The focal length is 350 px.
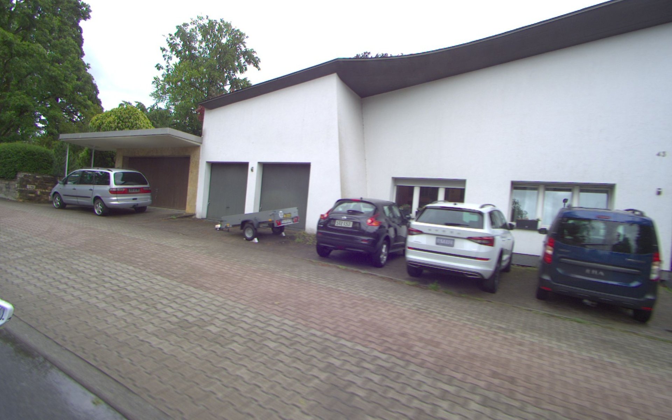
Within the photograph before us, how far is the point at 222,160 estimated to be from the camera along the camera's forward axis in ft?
44.6

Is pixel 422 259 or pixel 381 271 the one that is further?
pixel 381 271

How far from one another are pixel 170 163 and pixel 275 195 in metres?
6.14

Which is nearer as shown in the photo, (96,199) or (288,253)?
(288,253)

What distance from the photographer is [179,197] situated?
15.1m

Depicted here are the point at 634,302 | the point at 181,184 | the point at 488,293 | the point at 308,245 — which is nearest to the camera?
the point at 634,302

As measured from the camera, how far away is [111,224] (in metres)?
10.6

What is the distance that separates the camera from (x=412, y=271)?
7.39 metres

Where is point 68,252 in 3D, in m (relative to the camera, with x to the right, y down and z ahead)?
(-5.05, 0.60, 6.47)

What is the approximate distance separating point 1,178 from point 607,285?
23.0 meters

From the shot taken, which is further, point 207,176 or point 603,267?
point 207,176

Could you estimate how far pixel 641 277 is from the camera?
550 centimetres

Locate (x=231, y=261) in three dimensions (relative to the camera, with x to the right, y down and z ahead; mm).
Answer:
(-2186, 826, 7107)

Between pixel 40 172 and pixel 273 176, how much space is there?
1195cm

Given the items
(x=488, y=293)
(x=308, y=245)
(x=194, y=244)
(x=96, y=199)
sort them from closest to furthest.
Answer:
1. (x=488, y=293)
2. (x=194, y=244)
3. (x=308, y=245)
4. (x=96, y=199)

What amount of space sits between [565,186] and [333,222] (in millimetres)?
7156

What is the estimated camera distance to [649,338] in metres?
4.99

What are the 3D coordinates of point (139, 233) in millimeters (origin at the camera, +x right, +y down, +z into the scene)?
(-5398, 380, 9431)

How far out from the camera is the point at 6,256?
582cm

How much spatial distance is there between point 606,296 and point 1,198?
22.0 metres

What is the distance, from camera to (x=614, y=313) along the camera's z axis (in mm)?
6162

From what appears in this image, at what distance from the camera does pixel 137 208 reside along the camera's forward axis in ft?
47.1

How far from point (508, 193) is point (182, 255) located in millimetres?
9175
